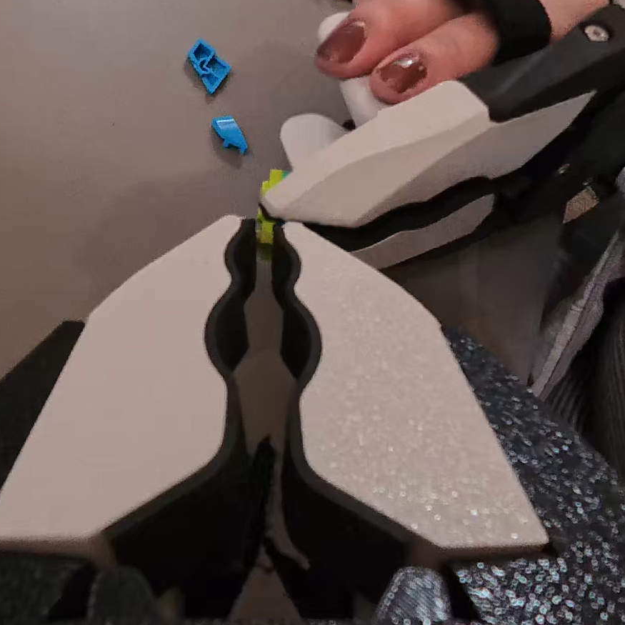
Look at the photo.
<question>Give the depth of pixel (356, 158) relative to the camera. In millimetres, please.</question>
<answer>132 mm</answer>
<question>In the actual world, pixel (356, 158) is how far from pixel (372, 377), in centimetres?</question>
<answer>6.4 cm</answer>
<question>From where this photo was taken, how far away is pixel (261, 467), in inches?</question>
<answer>7.4 in</answer>
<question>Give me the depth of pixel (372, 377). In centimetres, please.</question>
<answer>8.7 cm</answer>
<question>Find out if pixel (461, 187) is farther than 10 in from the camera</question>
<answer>no</answer>
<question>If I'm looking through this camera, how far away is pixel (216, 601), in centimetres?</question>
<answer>17.0 cm</answer>
